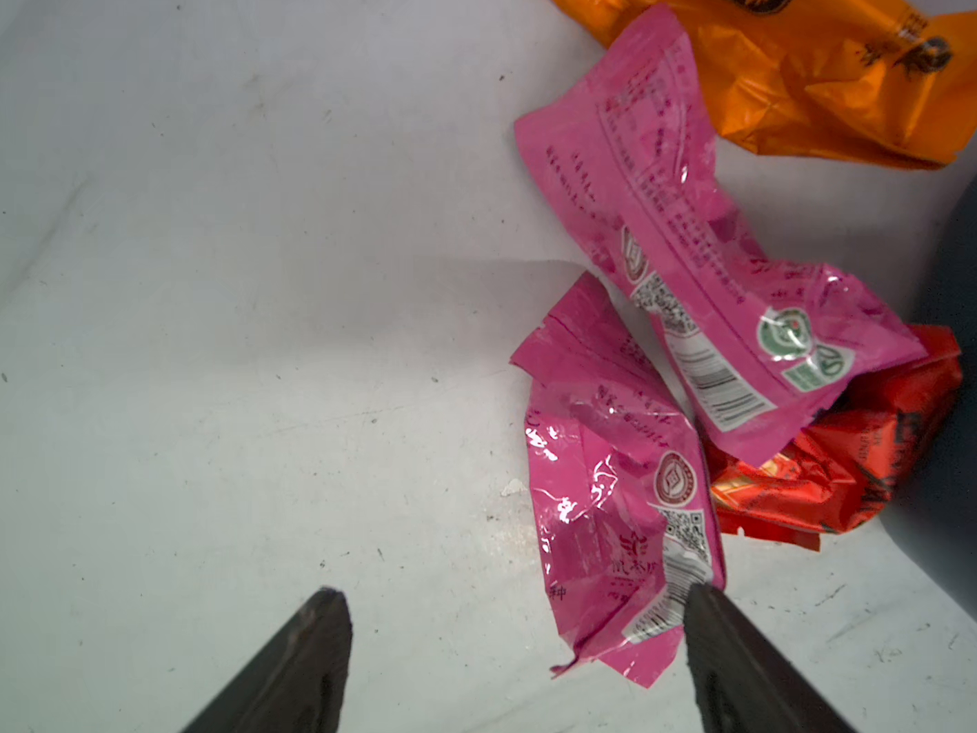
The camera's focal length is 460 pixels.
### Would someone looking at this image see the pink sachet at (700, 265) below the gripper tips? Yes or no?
No.

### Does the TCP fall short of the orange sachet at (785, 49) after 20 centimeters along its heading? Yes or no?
No

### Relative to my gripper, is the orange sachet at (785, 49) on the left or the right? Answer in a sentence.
Compared with the jaws, the orange sachet at (785, 49) is off to the right.

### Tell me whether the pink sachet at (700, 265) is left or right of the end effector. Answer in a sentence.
The pink sachet at (700, 265) is positioned to the gripper's right.

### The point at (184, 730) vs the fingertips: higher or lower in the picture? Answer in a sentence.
In the picture, the point at (184, 730) appears lower than the fingertips.

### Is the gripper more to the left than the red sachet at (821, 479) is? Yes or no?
Yes

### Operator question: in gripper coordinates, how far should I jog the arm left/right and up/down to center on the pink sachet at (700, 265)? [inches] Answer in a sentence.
In the end effector's frame, pointing the fingers straight at the pink sachet at (700, 265) calls for a shift of 1.9 inches right and 2.1 inches up.

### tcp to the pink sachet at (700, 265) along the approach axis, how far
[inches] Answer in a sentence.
The along-axis distance from the fingertips to the pink sachet at (700, 265) works out to 1.6 inches.

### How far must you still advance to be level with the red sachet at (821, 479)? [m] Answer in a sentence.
Projected onto the approach axis, the distance from the fingertips to the red sachet at (821, 479) comes to 0.038 meters.

